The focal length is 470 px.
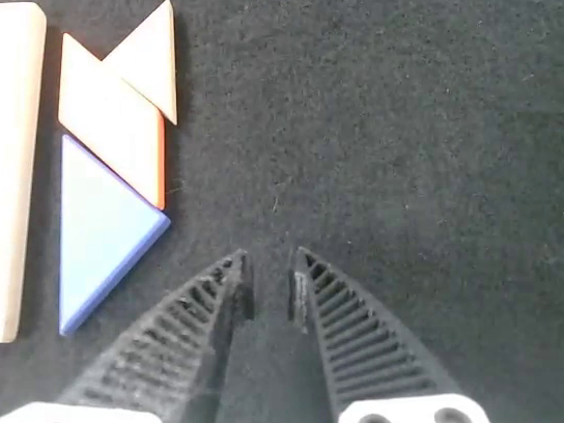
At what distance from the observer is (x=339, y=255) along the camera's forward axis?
0.522ft

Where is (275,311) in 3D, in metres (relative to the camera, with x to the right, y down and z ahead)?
(-0.002, 0.033, 0.154)

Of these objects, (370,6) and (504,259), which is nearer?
(504,259)

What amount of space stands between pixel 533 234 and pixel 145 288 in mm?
131

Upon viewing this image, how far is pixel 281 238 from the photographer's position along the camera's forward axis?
161 mm

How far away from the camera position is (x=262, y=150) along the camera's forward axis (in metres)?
0.168

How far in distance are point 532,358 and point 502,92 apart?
3.61 inches

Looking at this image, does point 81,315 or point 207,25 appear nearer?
point 81,315

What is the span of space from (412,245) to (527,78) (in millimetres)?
76

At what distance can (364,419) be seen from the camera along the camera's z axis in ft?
0.257

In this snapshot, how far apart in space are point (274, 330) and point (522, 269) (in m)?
0.084

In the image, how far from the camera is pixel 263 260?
0.523 feet

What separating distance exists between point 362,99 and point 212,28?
63 mm

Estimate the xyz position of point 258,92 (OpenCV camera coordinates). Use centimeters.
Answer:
(-0.9, -4.4, 17.2)

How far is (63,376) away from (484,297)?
0.455 ft

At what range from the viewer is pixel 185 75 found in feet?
0.573

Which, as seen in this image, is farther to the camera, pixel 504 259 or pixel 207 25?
pixel 207 25

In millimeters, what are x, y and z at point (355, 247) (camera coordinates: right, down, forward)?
(25, 12, 160)

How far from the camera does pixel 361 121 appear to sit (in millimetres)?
169

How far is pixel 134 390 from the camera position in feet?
0.285

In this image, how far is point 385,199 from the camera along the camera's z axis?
6.42 inches
